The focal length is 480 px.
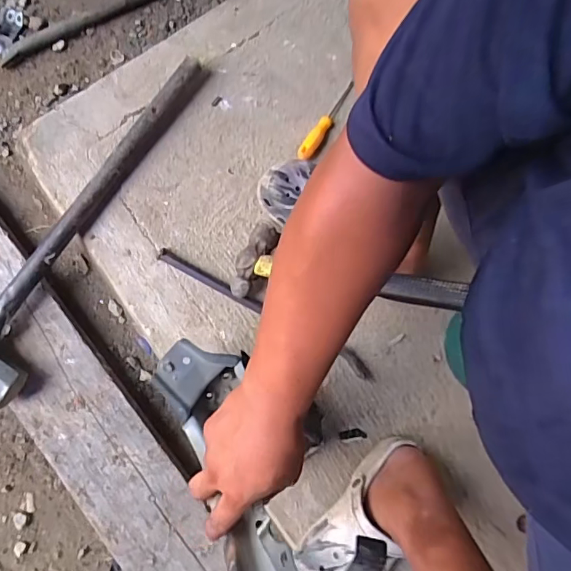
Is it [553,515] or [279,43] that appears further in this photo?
[279,43]

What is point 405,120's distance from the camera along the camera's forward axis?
29.3 centimetres

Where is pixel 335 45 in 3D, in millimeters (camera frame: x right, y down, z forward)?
(83, -443, 876)

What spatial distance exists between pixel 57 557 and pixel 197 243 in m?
0.542

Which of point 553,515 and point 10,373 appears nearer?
point 553,515

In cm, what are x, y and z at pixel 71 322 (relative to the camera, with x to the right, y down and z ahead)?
(-34.9, 6.0, 72.3)

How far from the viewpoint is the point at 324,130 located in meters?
0.827

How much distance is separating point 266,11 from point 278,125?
0.734ft

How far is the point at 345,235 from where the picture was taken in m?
0.345

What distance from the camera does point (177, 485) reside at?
2.394 feet

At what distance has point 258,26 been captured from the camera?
0.838 m

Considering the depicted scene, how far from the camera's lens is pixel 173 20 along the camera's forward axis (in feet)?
2.849

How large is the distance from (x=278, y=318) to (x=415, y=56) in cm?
21.1

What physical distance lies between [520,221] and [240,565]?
367 millimetres

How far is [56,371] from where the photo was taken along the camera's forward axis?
0.705 metres

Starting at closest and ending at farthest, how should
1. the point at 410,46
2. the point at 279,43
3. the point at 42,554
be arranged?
the point at 410,46
the point at 42,554
the point at 279,43

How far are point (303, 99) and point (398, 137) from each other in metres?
0.582

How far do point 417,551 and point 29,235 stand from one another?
72.9 centimetres

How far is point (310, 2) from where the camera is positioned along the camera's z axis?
2.867 ft

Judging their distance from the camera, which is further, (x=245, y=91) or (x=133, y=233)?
(x=245, y=91)

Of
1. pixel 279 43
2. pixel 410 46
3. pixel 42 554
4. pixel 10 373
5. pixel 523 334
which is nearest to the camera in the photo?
pixel 410 46

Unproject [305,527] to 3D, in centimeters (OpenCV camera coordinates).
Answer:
(2.1, 35.9, 74.9)

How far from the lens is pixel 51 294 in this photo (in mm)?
735
